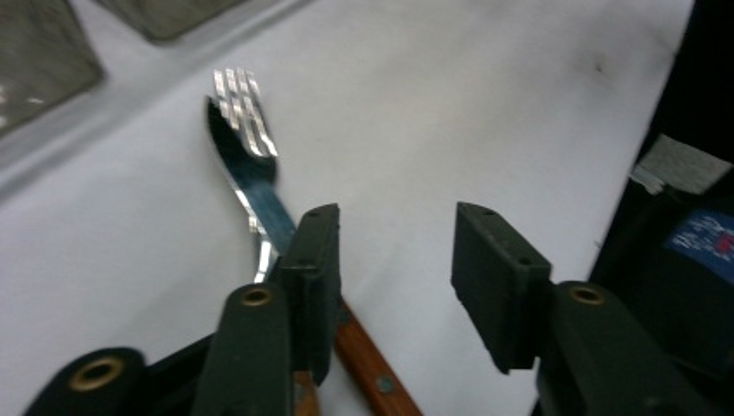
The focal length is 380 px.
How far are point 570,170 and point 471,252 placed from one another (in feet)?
0.504

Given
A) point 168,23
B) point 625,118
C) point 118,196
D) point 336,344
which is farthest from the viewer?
point 625,118

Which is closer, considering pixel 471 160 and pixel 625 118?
pixel 471 160

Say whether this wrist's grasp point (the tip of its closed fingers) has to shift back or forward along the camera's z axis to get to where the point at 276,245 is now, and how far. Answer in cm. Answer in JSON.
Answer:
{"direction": "forward", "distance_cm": 3.3}

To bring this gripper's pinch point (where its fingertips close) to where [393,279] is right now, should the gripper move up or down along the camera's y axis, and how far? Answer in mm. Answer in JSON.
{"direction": "down", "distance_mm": 23}

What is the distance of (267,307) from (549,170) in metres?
0.189

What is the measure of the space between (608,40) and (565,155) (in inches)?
5.59

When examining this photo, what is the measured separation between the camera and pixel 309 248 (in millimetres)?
80

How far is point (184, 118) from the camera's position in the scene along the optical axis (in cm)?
17.8

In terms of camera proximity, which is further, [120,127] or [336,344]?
[120,127]

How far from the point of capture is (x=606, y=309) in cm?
6.4

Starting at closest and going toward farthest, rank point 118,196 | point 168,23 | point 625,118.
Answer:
point 118,196 < point 168,23 < point 625,118

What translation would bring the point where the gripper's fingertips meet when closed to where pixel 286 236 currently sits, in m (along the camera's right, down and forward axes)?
(-0.041, 0.004, 0.036)

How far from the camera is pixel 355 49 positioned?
225 mm

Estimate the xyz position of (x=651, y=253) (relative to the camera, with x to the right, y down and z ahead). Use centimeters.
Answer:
(17.0, 2.7, 22.2)

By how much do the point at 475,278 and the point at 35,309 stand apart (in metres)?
0.147

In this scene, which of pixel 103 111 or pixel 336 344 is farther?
pixel 103 111

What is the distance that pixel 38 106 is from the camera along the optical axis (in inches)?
6.24

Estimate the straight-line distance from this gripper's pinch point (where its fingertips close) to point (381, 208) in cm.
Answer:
6.2

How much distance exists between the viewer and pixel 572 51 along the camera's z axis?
0.271 metres

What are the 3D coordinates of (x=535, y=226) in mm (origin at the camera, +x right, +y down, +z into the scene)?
(85, 9, 188)

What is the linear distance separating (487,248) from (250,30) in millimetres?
196

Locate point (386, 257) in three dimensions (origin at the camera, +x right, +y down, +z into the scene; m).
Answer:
(0.009, 0.021, 0.164)

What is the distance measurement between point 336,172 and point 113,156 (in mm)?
97

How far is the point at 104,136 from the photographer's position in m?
0.165

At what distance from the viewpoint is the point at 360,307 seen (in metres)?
0.151

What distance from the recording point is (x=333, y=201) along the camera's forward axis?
0.565 feet
